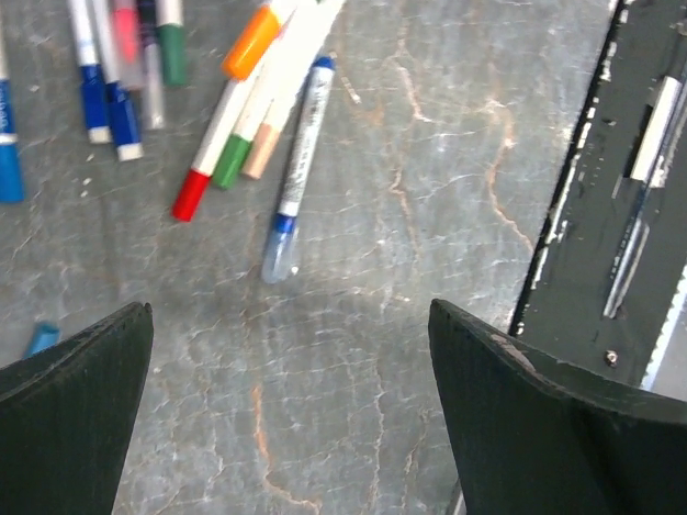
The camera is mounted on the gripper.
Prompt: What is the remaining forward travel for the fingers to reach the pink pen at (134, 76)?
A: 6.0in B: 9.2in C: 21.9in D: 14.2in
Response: A

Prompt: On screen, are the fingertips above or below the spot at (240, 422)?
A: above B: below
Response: A

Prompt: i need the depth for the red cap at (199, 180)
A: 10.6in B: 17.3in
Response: A

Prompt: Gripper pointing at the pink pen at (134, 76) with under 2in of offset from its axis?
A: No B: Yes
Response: A

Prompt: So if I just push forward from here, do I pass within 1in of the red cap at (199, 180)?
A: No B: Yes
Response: A

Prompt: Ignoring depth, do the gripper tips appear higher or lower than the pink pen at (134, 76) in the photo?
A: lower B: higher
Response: A

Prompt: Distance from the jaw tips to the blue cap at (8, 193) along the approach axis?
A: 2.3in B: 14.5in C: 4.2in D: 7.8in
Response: C

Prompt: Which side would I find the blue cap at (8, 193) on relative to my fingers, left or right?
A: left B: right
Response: A

